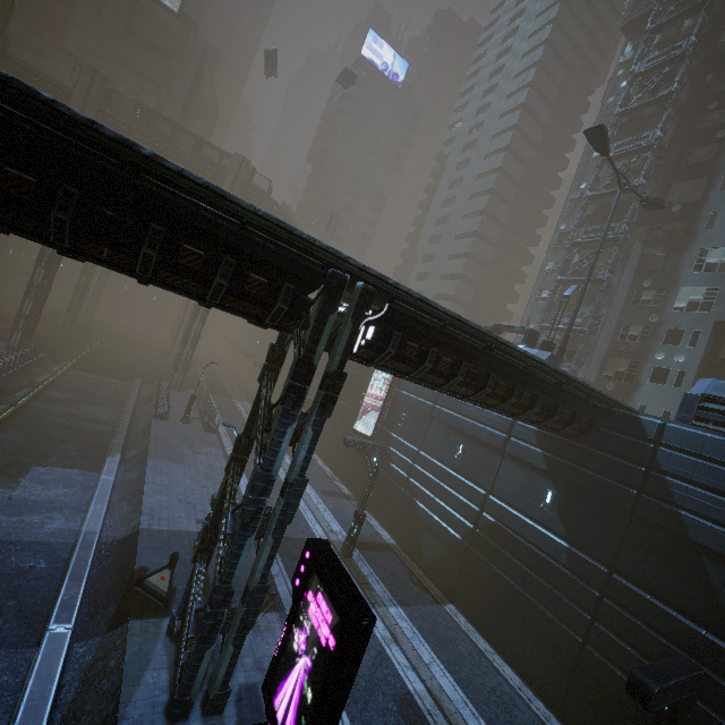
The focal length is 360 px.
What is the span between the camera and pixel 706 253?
86.5ft

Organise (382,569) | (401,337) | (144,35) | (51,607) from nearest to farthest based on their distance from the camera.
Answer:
(401,337), (51,607), (382,569), (144,35)

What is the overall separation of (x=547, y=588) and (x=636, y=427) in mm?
7589

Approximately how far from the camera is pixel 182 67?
5503cm

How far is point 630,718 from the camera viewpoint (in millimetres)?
12148

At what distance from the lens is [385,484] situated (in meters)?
25.7

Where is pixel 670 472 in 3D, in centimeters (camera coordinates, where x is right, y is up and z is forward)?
(1110, -399, 1309)

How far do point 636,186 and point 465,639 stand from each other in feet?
113

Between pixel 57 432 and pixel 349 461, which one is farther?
pixel 349 461

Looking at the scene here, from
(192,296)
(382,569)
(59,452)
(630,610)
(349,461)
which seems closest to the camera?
(192,296)

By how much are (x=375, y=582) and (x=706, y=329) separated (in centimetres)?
2744

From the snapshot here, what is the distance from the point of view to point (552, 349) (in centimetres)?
2173

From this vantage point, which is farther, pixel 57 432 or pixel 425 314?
pixel 57 432

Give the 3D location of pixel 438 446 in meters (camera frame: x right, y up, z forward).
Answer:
(4.83, -5.33, 22.88)

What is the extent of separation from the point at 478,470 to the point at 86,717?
686 inches

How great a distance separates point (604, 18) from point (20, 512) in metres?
82.9

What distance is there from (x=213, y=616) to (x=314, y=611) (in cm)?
365

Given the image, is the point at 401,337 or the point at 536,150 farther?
the point at 536,150

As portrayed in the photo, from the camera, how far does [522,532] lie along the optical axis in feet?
54.9

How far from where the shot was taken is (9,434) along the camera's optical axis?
21.5m

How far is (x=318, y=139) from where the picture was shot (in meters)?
74.2

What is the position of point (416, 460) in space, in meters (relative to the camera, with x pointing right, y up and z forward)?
(3.54, -6.45, 23.86)

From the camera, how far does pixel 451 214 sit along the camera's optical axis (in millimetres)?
53531
